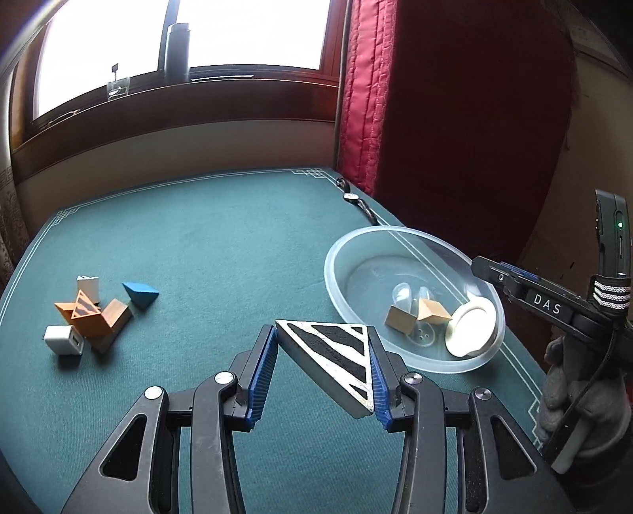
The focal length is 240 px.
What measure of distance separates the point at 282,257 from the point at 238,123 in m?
0.424

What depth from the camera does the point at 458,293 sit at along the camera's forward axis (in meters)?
0.295

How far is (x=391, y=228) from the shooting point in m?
0.334

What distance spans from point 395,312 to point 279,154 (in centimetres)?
53.3

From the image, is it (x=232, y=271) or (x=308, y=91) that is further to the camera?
(x=308, y=91)

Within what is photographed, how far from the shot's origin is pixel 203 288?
249 mm

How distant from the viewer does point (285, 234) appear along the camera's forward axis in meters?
0.346

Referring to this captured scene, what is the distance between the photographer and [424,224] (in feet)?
1.942

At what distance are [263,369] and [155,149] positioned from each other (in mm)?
613

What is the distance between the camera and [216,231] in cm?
33.4

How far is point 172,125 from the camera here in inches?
17.14

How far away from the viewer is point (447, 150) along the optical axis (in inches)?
18.58

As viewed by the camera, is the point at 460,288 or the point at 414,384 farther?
the point at 460,288

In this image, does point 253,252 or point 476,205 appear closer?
point 253,252

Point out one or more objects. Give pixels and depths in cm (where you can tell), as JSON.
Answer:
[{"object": "charger", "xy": [63, 339]}, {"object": "table", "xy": [222, 245], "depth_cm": 31.1}, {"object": "lid", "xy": [473, 330], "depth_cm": 20.6}, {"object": "bowl", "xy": [412, 358], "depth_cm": 17.5}]

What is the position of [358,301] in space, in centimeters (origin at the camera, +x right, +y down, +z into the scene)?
(4.6, 3.7, 26.6)

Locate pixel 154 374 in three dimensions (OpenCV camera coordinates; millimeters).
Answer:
(-142, 94, 164)

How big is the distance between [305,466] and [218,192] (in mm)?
460
